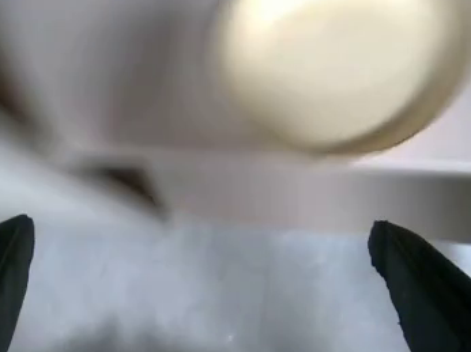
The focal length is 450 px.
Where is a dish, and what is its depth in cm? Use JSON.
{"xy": [339, 67], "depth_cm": 27.5}
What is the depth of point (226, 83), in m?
0.294
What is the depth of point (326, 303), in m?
0.647
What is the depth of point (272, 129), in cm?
28.3
